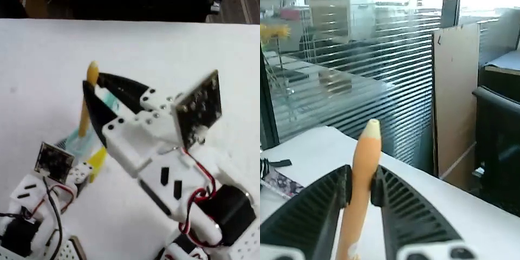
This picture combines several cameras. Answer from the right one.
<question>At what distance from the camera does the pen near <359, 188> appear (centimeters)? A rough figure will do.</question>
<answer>13 centimeters</answer>
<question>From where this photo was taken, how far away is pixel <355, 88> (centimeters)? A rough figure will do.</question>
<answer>95 centimeters</answer>
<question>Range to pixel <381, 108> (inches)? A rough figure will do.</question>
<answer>43 inches</answer>
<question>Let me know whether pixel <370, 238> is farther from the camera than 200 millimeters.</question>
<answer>yes</answer>
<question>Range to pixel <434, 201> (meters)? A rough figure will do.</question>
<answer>0.54 meters</answer>
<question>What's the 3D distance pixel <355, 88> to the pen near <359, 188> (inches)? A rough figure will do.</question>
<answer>33 inches</answer>
